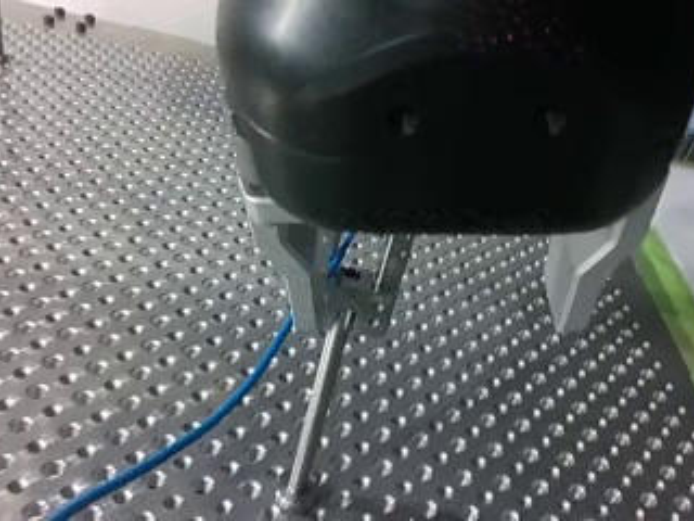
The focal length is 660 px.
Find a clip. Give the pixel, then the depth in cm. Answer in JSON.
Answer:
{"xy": [369, 291], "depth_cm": 21.5}

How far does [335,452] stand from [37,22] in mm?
570

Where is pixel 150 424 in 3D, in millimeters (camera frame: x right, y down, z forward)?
(-89, 75, 307)

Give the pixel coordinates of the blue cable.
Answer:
(211, 424)

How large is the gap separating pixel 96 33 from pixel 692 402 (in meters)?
0.634

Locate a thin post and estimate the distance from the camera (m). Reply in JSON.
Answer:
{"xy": [317, 413], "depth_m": 0.253}

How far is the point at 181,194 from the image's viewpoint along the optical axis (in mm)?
474

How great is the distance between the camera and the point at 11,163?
1.509 ft

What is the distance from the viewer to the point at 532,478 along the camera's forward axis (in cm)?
32.2

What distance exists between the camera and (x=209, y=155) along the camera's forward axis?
529 mm

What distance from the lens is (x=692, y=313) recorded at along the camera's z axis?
0.487 meters

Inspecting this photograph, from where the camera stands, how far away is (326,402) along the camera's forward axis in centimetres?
25.1

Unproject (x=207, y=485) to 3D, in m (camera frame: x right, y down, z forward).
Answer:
(-0.060, 0.097, 0.286)

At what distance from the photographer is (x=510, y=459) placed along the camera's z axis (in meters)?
0.330

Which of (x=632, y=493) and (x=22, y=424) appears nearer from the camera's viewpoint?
(x=22, y=424)

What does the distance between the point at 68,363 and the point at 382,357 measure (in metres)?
0.162

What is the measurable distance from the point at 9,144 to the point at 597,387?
0.427m

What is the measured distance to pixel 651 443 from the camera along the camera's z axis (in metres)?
0.360

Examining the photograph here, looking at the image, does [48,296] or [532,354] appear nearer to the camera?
[48,296]

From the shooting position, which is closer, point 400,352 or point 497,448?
point 497,448
